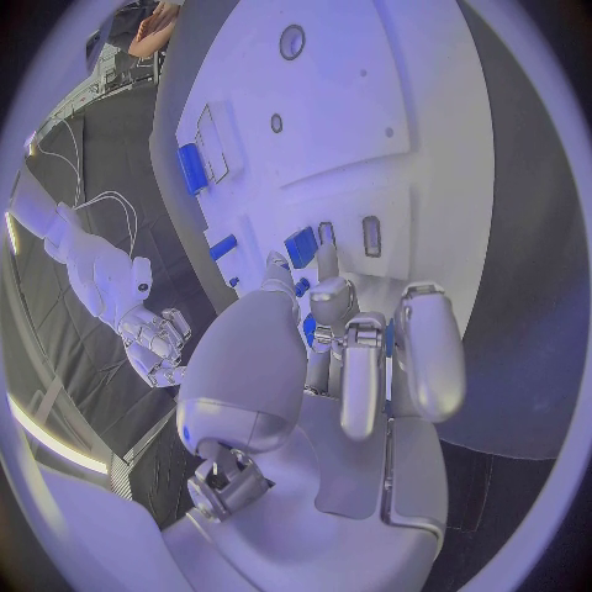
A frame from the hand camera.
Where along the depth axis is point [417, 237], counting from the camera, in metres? 0.090 m.
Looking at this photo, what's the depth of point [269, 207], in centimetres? 16.2 cm.
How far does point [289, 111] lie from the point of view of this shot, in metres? 0.091 m.
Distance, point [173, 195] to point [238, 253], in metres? 0.357 m.
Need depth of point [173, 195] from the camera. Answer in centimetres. 36.7 cm.
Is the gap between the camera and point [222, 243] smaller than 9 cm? No.
